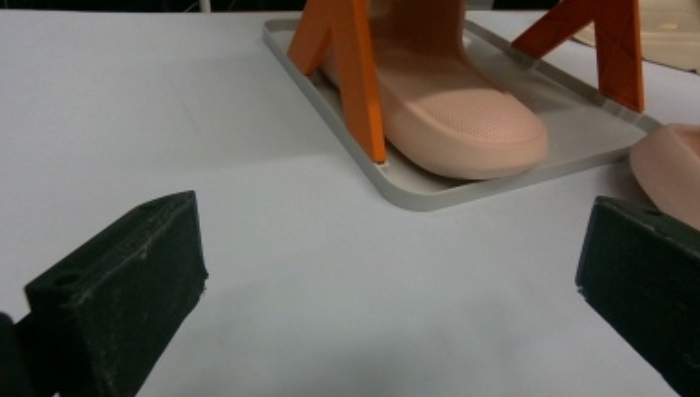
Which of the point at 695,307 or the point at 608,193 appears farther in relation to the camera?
the point at 608,193

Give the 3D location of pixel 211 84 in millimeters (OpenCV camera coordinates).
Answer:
(-98, -81, 278)

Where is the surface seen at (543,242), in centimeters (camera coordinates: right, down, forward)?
(9.7, 2.2, 19.7)

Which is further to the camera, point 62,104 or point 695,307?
point 62,104

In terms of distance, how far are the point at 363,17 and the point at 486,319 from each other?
0.154m

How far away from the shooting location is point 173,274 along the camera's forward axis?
8.0 cm

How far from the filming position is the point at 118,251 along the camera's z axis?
6.7cm

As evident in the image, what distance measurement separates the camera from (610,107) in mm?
314

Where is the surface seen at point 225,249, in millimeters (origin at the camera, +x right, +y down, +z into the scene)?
(-54, 22, 171)

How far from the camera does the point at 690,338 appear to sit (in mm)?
66

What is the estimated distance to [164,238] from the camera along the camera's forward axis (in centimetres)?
7.7

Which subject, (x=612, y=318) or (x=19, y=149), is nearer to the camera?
(x=612, y=318)

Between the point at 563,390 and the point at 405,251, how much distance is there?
0.262 feet

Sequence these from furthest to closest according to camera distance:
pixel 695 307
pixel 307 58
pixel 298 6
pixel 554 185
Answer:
pixel 298 6, pixel 307 58, pixel 554 185, pixel 695 307

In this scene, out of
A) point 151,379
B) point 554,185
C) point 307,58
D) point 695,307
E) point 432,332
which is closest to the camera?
point 695,307

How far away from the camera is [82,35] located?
12.26 inches

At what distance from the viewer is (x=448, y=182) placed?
0.220 m

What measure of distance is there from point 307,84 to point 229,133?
0.069 meters

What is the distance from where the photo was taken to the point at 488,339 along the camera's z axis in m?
0.152

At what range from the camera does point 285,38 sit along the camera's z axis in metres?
0.348

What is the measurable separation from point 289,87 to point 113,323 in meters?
0.247

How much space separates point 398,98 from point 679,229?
163 mm

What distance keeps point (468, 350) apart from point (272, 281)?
0.081 metres
